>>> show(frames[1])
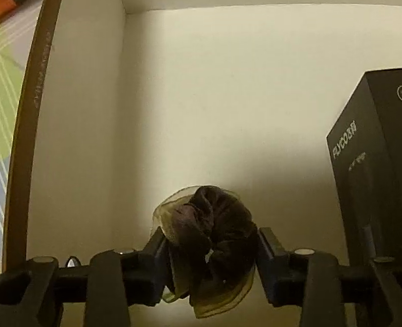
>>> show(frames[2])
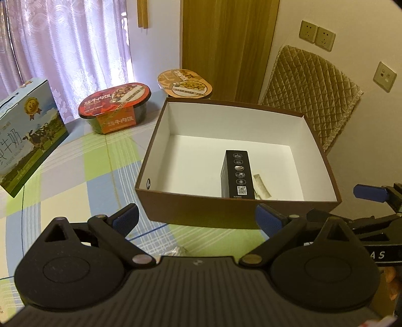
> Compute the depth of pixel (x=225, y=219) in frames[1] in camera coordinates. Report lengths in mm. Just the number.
149
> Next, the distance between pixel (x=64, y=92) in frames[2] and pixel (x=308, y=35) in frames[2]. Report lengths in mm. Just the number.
1548
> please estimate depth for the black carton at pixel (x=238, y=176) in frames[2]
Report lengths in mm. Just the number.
321
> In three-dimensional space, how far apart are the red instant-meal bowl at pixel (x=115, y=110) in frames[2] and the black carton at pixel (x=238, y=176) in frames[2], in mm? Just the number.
333
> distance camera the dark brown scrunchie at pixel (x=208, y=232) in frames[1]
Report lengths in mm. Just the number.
145
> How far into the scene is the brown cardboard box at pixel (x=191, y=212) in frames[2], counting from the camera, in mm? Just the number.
290
